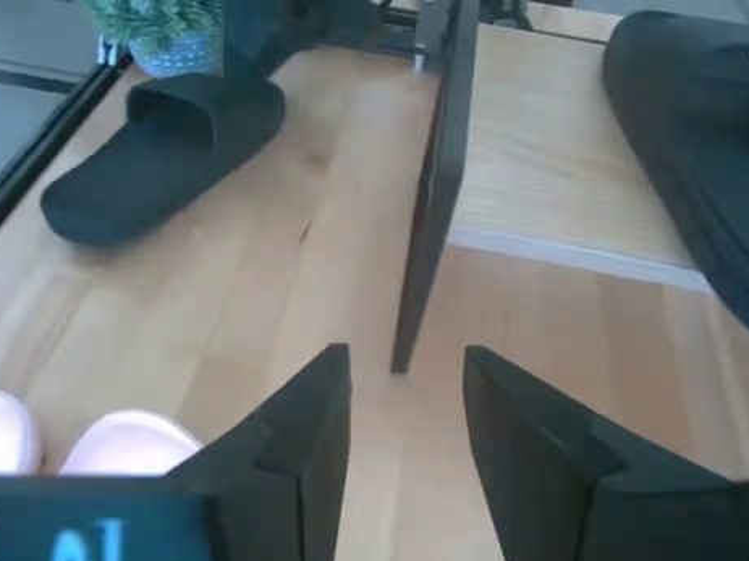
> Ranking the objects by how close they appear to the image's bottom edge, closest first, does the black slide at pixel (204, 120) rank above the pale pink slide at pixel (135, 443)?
No
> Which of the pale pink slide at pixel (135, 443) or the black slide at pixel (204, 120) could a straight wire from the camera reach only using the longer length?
The black slide
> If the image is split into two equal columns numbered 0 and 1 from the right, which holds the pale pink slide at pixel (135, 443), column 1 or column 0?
Column 1
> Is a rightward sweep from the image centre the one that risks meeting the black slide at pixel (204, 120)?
No
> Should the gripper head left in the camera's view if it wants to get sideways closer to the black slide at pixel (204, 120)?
Yes
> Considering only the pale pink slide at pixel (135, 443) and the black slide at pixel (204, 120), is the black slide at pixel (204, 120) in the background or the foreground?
The background
